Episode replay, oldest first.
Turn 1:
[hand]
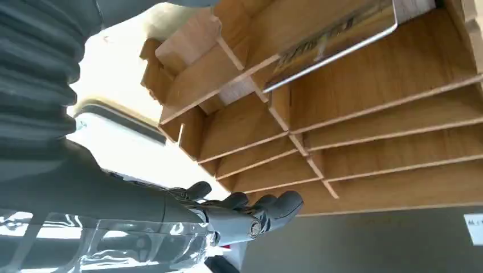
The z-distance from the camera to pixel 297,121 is 16.9cm.
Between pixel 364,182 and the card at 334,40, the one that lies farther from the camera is pixel 364,182.
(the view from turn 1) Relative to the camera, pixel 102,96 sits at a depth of 32.4cm.
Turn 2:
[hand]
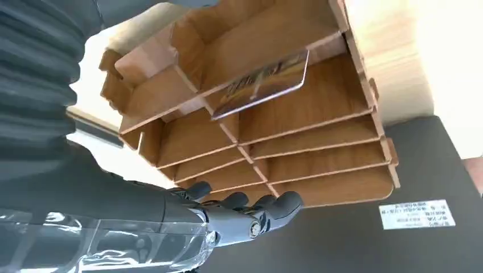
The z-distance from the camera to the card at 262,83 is 13.3cm.
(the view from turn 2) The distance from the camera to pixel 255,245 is 35.7cm.
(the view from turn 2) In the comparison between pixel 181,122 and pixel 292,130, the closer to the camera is pixel 292,130.
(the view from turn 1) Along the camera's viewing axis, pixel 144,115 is 36.2cm out.
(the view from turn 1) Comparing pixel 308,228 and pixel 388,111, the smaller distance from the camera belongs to pixel 388,111.
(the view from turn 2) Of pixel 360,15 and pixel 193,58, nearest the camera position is pixel 193,58.
